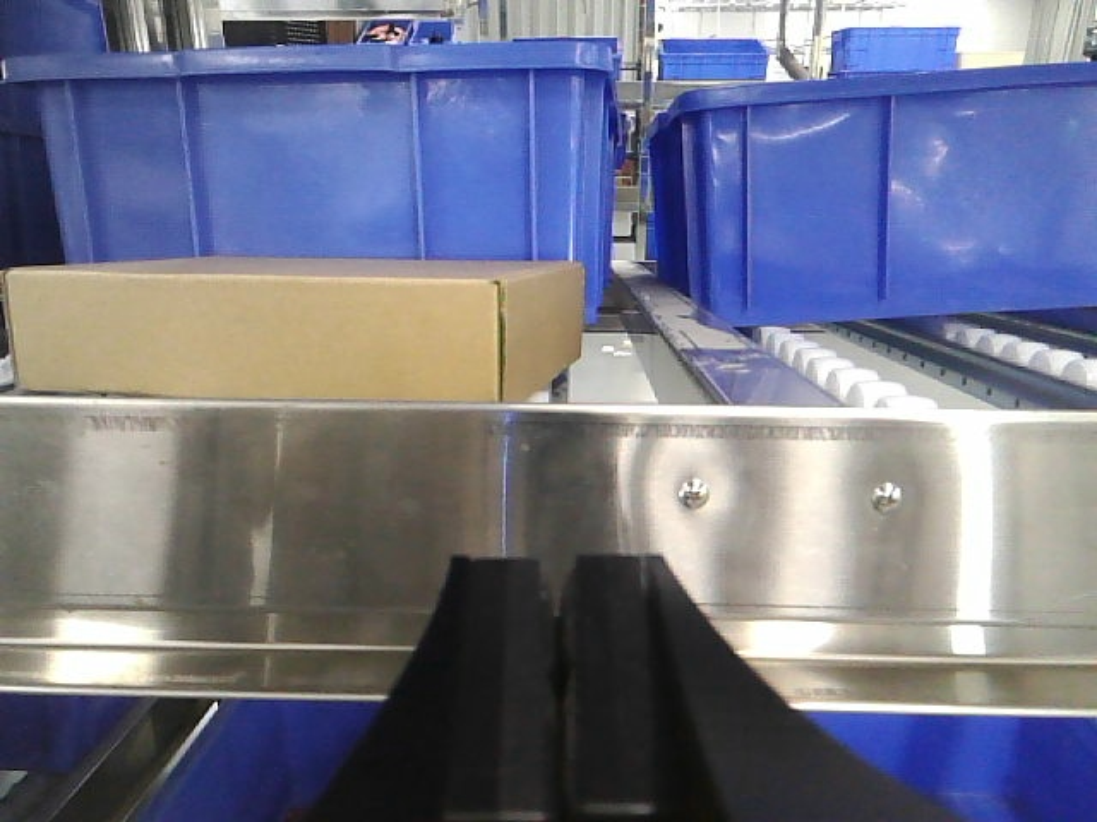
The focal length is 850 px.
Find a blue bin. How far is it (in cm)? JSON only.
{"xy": [885, 196], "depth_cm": 60.4}
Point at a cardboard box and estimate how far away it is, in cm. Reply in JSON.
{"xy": [208, 326], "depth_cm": 35.3}
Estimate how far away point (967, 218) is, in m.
0.610
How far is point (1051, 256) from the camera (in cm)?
61.7
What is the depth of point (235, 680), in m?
0.257
